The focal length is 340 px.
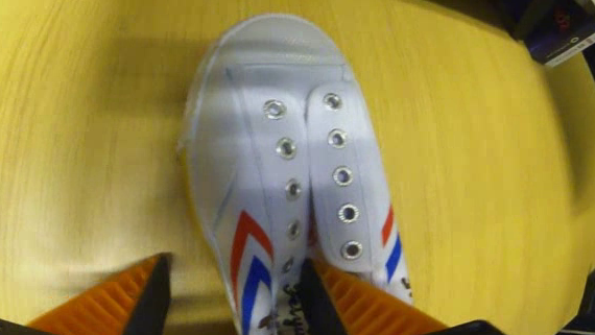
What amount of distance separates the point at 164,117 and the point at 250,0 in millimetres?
105

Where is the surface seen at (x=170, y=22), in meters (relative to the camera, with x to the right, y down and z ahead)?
(-0.069, -0.092, 0.160)

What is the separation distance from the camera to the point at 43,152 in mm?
121

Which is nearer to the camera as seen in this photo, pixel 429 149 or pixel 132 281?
pixel 132 281

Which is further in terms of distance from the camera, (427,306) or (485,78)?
(485,78)

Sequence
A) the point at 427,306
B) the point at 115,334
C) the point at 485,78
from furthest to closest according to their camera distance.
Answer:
1. the point at 485,78
2. the point at 427,306
3. the point at 115,334

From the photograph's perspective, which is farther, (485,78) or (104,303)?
(485,78)

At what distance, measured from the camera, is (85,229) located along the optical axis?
124 mm

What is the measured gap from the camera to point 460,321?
7.66 inches

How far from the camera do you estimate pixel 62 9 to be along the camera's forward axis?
13.4cm

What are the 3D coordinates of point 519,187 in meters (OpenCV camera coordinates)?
(0.195, 0.026, 0.245)

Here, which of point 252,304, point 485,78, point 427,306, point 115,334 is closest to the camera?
point 115,334

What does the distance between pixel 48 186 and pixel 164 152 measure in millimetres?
59

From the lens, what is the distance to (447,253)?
0.197 meters

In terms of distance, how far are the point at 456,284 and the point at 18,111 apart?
11.12 inches

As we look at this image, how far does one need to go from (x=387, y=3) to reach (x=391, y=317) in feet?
0.807

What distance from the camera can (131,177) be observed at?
13.7 centimetres

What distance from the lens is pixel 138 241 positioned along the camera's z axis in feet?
0.438

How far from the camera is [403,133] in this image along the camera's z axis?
0.668 ft

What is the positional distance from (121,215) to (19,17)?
0.476 feet

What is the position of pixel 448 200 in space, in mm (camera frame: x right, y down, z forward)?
(101, 27, 207)

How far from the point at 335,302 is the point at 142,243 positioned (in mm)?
87

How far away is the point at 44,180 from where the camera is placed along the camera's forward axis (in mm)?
119
